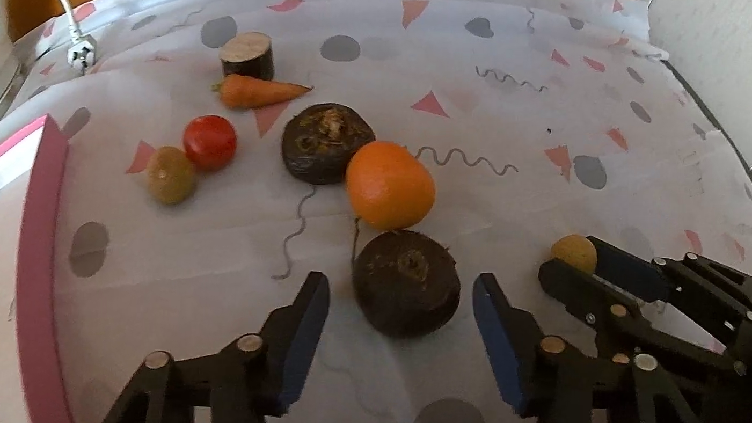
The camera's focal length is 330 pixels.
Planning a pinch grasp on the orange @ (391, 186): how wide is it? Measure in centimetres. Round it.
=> Approx. 4 centimetres
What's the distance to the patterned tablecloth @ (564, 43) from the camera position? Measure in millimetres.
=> Approx. 317 millimetres
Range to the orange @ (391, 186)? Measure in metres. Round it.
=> Approx. 0.13 metres
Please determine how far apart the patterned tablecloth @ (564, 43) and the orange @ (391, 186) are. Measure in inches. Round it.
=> Approx. 12 inches
